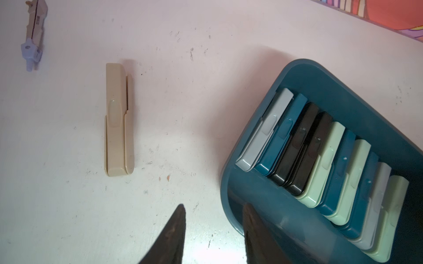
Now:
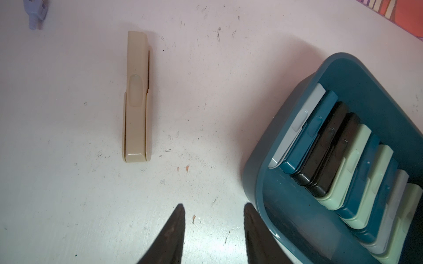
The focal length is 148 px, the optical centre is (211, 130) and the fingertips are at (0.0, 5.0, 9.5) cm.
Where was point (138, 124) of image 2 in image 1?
[117, 142]
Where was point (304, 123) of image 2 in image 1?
[275, 126]
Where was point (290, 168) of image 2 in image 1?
[264, 170]
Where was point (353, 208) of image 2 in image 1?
[332, 204]
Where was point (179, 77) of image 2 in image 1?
[157, 96]
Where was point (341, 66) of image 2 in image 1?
[303, 71]
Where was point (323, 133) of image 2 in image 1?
[295, 134]
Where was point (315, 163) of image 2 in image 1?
[288, 163]
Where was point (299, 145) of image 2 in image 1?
[272, 147]
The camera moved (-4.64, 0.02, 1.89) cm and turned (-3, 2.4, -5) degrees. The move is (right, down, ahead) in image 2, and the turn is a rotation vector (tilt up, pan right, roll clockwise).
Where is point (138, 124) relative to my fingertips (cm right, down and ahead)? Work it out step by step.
Match in image 1: (117, 142)
Lens distortion: small
With the camera's turn undone = (117, 142) rotated by (3, -2.4, 5) degrees = (108, 126)
Disparity in x = 108 − 138 = -30 px
Pixels from centre = 108 − 211 = -103 px
Depth = (focal length × move right − pixels from centre × move ahead) / disparity = (148 × (-4.64) − (-103) × 1.89) / (-30) = (-686.72 − (-194.67)) / (-30) = -492.05 / (-30) = 16.4 cm
Right of the camera = (x − centre x) × depth / focal length = (138 − 211) × 16.4 / 148 = -8.1 cm
Down from the camera = (y − centre y) × depth / focal length = (124 − 130) × 16.4 / 148 = -0.7 cm
Offset = (right, down, depth) − fingertips = (-8.1, -0.7, 16.4) − (0.0, 5.0, 9.5) = (-8.1, -5.7, 6.9) cm
Would the fingertips close on that exact spot? no
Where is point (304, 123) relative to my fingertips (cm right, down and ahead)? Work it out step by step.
Match in image 1: (275, 126)
Lens distortion: small
With the camera's turn undone = (275, 126) rotated by (3, -2.4, 5) degrees = (268, 124)
Disparity in x = 268 − 304 = -36 px
Pixels from centre = 268 − 211 = 57 px
Depth = (focal length × move right − pixels from centre × move ahead) / disparity = (148 × (-4.64) − 57 × 1.89) / (-36) = (-686.72 − 107.73) / (-36) = -794.45 / (-36) = 22.1 cm
Right of the camera = (x − centre x) × depth / focal length = (304 − 211) × 22.1 / 148 = 13.9 cm
Down from the camera = (y − centre y) × depth / focal length = (123 − 130) × 22.1 / 148 = -1.0 cm
Offset = (right, down, depth) − fingertips = (13.9, -1.0, 22.1) − (0.0, 5.0, 9.5) = (13.9, -6.0, 12.6) cm
Would the fingertips close on that exact spot? no
